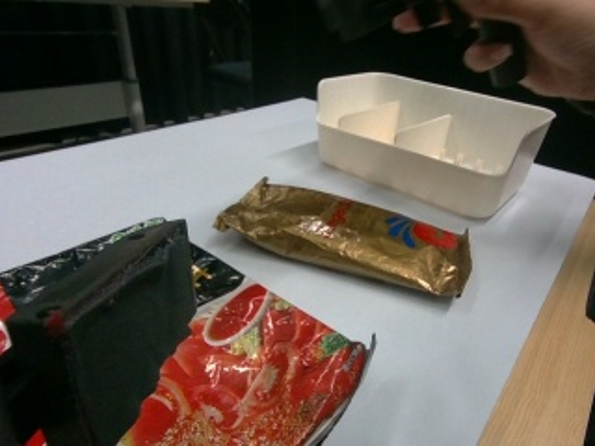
camera depth of the gold packet located at (348,236): 305 millimetres
longest extent of the gold packet located at (348,236): 194 millimetres
the tray located at (443,177) distance to camera: 385 millimetres
